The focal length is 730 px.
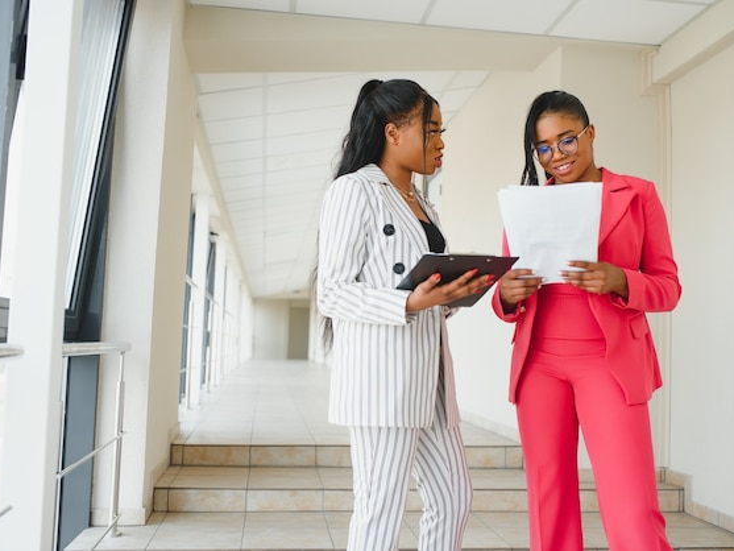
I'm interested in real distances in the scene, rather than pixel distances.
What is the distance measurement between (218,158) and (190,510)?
3771mm

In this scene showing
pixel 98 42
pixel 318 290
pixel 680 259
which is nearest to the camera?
pixel 318 290

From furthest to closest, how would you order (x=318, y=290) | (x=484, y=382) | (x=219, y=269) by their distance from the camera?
1. (x=219, y=269)
2. (x=484, y=382)
3. (x=318, y=290)

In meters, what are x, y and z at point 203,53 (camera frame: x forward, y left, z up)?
(4.03, 0.89, 1.22)

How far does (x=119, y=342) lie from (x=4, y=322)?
0.89 m

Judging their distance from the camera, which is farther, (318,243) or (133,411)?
(133,411)

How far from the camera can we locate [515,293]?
1.72m

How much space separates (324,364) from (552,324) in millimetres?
16156

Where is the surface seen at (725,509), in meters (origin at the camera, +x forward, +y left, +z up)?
(3.48, -1.72, -1.12)

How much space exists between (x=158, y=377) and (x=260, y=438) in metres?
1.08

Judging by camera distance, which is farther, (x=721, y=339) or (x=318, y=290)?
(x=721, y=339)

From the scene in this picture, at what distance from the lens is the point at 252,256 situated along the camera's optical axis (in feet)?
43.2

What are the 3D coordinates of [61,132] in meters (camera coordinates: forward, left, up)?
(2.00, 0.83, 0.39)

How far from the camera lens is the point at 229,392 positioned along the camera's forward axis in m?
8.58

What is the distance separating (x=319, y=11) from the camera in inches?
152

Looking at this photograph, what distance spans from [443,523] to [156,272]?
2.09 m

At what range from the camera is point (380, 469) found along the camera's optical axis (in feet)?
5.30

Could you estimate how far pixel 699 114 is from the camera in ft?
12.5

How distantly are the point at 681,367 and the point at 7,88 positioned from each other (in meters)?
3.37

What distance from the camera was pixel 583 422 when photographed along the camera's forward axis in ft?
5.66

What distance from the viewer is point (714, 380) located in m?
3.58

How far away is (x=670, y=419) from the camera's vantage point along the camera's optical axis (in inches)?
156

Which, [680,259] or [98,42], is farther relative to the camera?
[680,259]
